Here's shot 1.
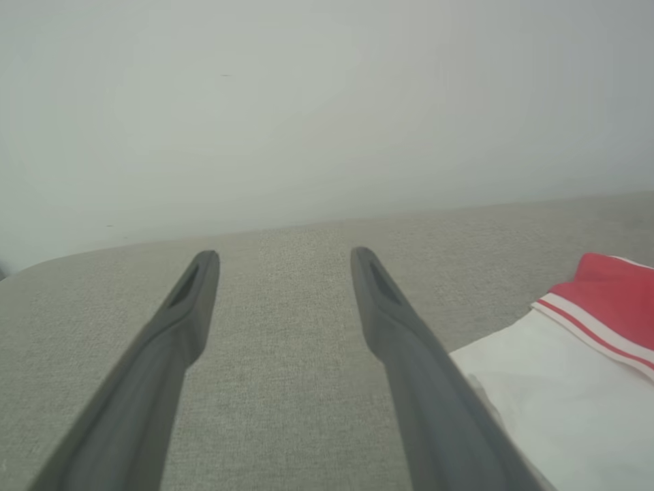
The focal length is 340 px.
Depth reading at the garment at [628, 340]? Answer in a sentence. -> The camera sees the garment at [628, 340] at a depth of 20.7 centimeters.
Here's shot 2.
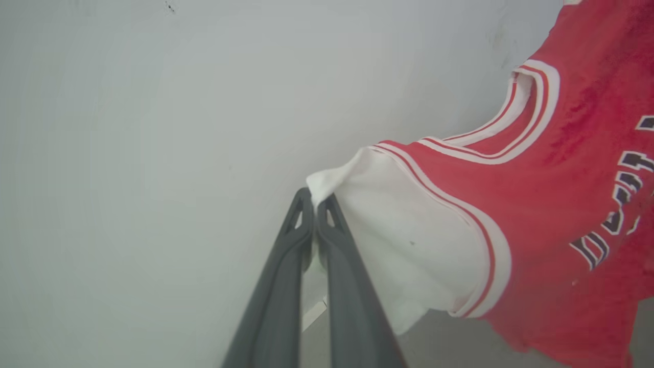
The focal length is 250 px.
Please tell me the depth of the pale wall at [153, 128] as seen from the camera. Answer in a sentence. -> The camera is separated from the pale wall at [153, 128] by 30.7 centimeters.
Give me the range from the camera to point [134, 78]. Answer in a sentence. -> The distance between the lens and point [134, 78] is 28.2 centimeters.
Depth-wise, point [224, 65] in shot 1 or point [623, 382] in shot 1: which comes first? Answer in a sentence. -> Of point [224, 65] in shot 1 and point [623, 382] in shot 1, the camera is closer to point [623, 382] in shot 1.
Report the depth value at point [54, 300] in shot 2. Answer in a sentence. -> The estimated depth of point [54, 300] in shot 2 from the camera is 32.0 centimeters.
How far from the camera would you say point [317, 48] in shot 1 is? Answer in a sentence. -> Point [317, 48] in shot 1 sits 46.9 centimeters from the camera.
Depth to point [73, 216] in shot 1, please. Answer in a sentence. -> The camera is separated from point [73, 216] in shot 1 by 57.3 centimeters.
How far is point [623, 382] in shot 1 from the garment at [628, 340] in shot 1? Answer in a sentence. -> The direct distance between point [623, 382] in shot 1 and the garment at [628, 340] in shot 1 works out to 2.5 centimeters.
